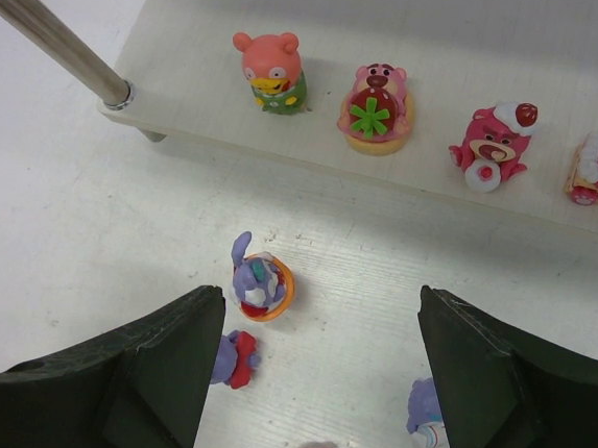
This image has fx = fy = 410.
Q: How far ahead of the fingertips, along the approach axis, is the lilac bunny at <256, 285>? A rough figure will do. Write numbers in words.
A: sixty-nine millimetres
Q: left or right of the jaws: the shelf leg at <13, 1>
A: left
Q: what sideways move puts the gripper in line with the lilac bunny at <256, 285>? A rough figure will do. Write numbers in words.
A: forty-three millimetres to the left
